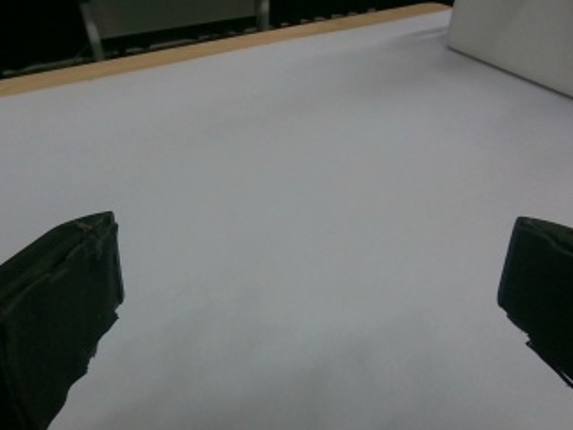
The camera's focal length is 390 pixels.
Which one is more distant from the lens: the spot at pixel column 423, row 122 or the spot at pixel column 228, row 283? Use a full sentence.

As for the spot at pixel column 423, row 122 and the spot at pixel column 228, row 283, the farther away is the spot at pixel column 423, row 122.

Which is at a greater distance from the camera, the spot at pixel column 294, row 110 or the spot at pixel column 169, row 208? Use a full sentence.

Between the spot at pixel column 294, row 110 and the spot at pixel column 169, row 208, the more distant from the lens is the spot at pixel column 294, row 110.

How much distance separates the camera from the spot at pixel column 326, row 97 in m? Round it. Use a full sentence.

In camera coordinates, the spot at pixel column 326, row 97 has a depth of 0.36 metres.

